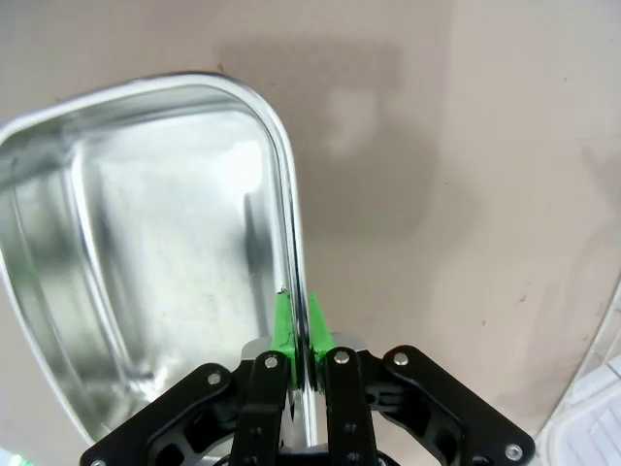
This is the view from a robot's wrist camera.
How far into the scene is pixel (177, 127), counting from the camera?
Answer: 0.139m
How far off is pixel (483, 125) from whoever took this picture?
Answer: 0.141m
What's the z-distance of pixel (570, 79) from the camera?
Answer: 0.131m
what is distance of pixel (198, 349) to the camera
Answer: 0.177m
